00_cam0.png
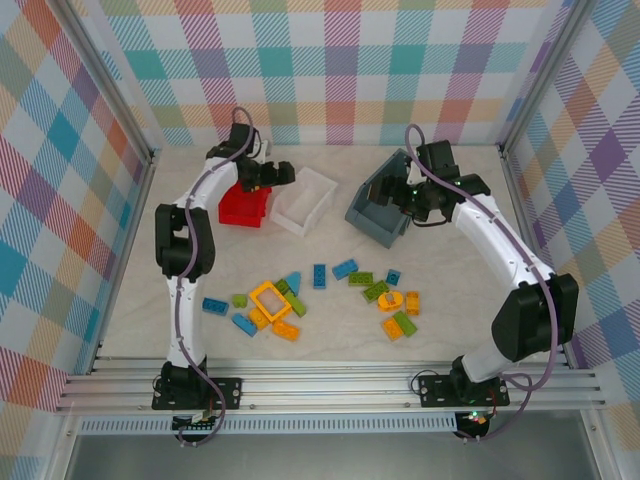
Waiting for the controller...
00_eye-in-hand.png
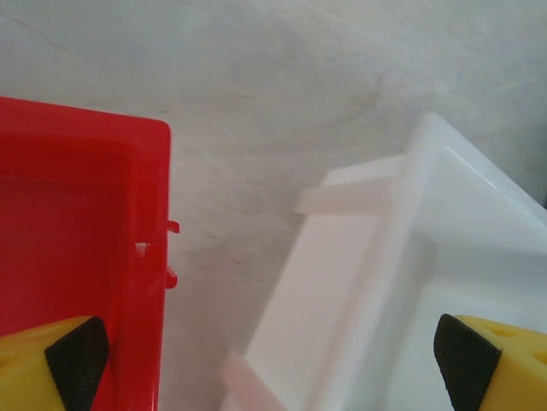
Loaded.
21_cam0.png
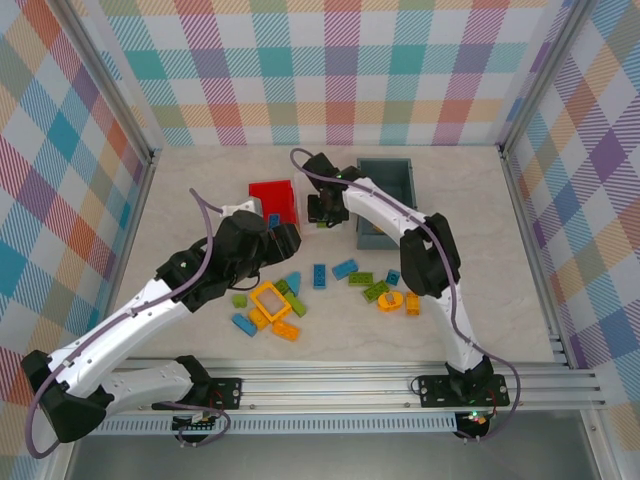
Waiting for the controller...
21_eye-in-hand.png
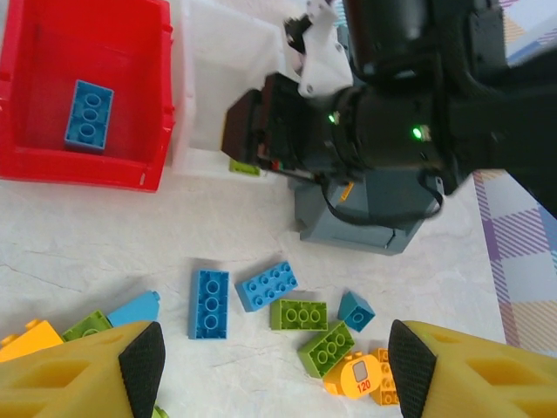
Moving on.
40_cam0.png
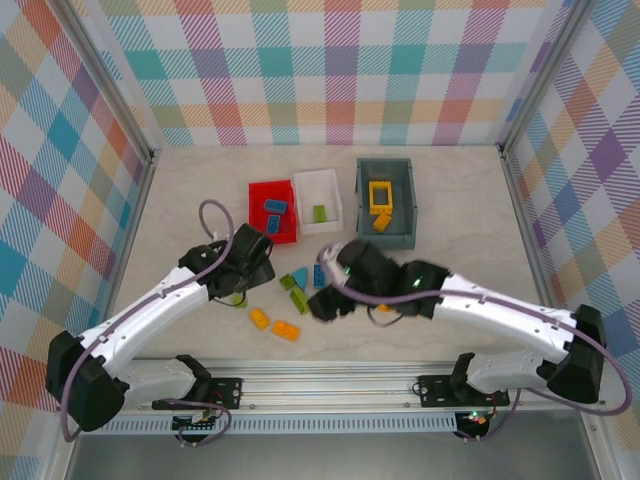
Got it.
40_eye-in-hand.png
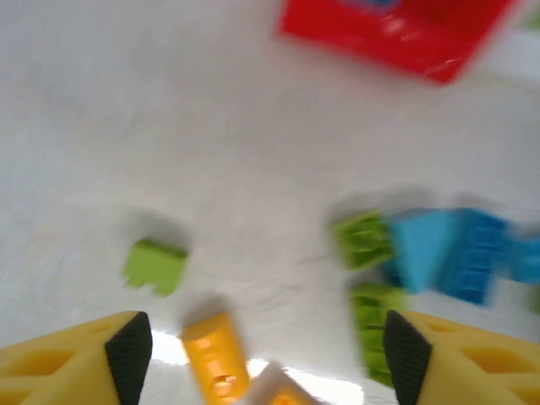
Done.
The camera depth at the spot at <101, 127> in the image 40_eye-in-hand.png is 8 inches.
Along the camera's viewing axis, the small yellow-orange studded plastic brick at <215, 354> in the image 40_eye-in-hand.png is 8 inches out.
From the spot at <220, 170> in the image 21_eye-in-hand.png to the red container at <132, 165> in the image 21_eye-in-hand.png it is 4 inches.
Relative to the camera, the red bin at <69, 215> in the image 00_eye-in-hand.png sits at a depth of 6 inches.
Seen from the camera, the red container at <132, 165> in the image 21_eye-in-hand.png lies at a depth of 12 inches.
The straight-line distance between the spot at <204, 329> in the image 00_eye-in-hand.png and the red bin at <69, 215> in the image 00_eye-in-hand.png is 3 inches.
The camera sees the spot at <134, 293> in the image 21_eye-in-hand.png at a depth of 12 inches.
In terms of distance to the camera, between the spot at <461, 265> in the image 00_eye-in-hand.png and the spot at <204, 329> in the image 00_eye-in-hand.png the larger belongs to the spot at <461, 265> in the image 00_eye-in-hand.png.
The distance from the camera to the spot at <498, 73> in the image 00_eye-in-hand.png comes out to 10 inches.
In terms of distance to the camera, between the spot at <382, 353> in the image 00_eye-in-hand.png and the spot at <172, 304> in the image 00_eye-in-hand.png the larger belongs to the spot at <382, 353> in the image 00_eye-in-hand.png.
